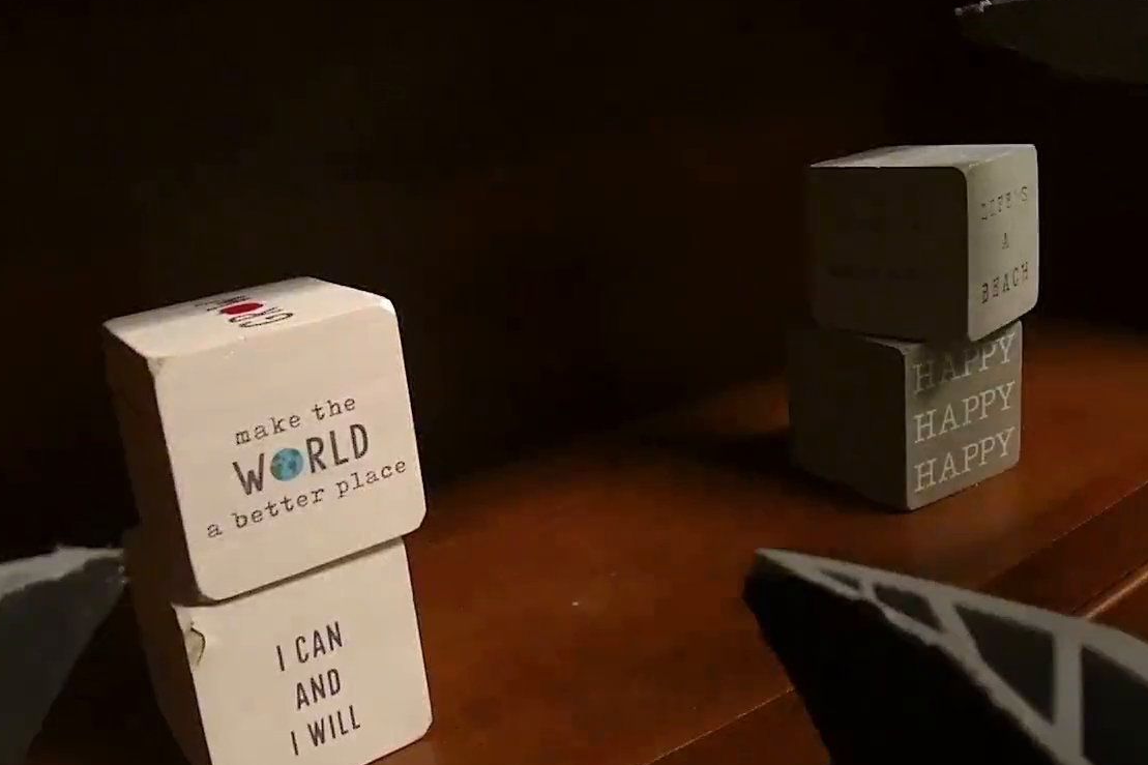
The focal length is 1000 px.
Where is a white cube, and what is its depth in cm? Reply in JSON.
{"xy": [921, 238], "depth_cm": 41.0}
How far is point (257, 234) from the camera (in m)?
0.531
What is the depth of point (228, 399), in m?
0.284
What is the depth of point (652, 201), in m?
0.637
